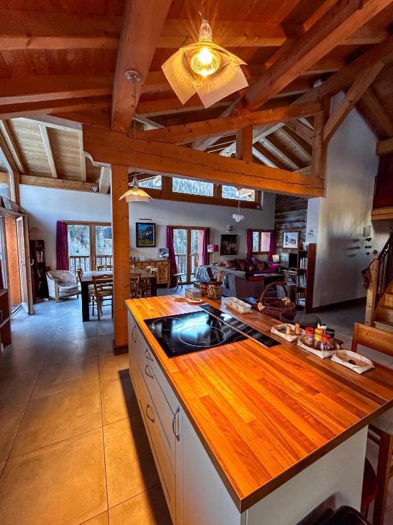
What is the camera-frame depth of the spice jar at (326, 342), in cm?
124.9
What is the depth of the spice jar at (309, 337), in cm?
134.0
